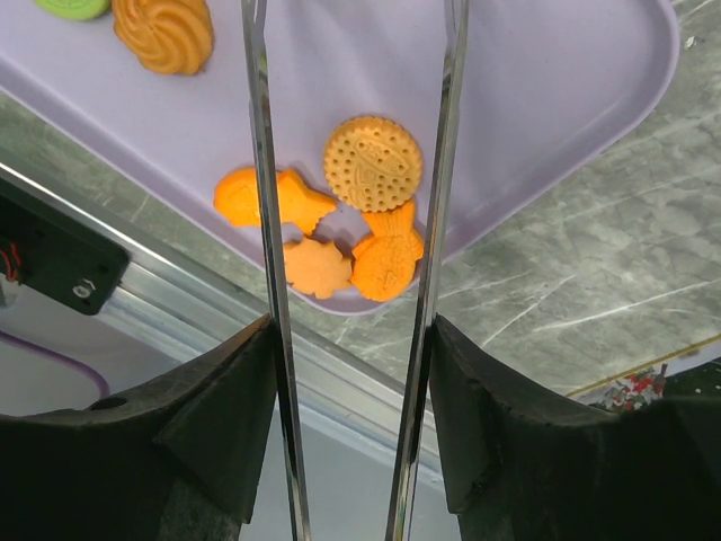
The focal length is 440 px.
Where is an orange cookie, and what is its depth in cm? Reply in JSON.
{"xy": [372, 162], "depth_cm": 21.1}
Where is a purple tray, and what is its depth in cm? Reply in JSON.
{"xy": [564, 73], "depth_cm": 18.8}
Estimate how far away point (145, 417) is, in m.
0.063
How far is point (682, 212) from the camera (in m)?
0.226
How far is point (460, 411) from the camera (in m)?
0.091
